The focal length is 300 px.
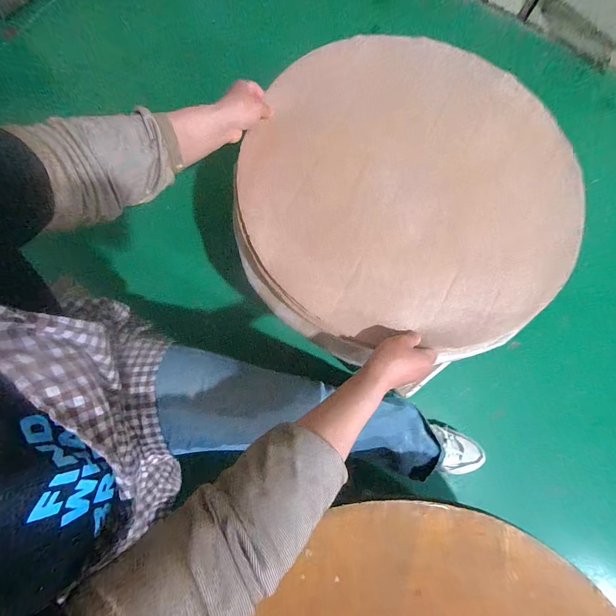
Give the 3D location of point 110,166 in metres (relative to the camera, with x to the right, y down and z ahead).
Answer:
(-0.224, -0.161, 0.339)

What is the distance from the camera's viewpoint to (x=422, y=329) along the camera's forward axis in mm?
440

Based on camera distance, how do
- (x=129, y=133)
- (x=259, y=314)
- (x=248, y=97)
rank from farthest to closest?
(x=259, y=314)
(x=248, y=97)
(x=129, y=133)

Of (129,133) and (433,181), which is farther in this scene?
(433,181)

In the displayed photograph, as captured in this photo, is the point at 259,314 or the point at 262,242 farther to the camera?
the point at 259,314

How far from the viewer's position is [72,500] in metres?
0.21

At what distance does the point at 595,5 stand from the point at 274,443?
1384 mm

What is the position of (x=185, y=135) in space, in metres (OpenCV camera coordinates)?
(-0.168, -0.236, 0.407)

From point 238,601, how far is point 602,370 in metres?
1.22

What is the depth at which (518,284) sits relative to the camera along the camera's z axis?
0.46 metres

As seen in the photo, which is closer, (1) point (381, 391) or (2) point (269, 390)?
(1) point (381, 391)

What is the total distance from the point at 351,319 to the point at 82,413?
324 mm

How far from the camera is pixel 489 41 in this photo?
3.257ft

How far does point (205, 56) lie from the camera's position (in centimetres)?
122.7

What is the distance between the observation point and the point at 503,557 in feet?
1.35

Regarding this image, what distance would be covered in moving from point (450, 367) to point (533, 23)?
108.5cm

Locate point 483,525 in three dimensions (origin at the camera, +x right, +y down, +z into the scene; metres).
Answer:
(0.245, 0.303, 0.415)

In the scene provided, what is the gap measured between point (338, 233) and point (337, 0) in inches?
44.91

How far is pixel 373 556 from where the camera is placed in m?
0.41

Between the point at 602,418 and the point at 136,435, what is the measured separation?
1253 millimetres

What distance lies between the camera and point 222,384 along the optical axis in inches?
16.91

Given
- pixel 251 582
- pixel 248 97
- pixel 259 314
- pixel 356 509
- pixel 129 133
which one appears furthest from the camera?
pixel 259 314

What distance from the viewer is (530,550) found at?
408 mm
